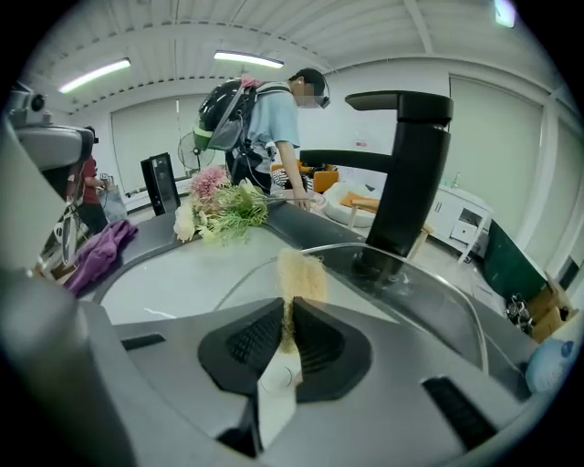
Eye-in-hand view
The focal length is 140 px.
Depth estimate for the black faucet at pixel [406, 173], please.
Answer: Around 0.09 m.
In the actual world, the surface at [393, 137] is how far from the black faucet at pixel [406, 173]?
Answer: Around 2.59 m.
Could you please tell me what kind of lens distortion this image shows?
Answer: Wide-angle fisheye distortion
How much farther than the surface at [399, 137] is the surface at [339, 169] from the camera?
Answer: Around 2.58 m.
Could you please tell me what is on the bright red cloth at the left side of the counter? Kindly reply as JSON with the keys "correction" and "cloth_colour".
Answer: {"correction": "The cloth at the left side is not red, and nothing is clearly seen resting on it.", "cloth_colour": "purple"}
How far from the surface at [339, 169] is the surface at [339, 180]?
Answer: Around 0.23 m.
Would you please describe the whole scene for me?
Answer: A gripper holds a brush with pale bristles over a sink-like surface, with a black faucet, a clear curved rim and a bunch of flowers nearby. Behind it, a person wearing a dark cap and a backpack leans forward, and another person stands at the left. The room has white walls, ceiling lights, a fan and a white cabinet.
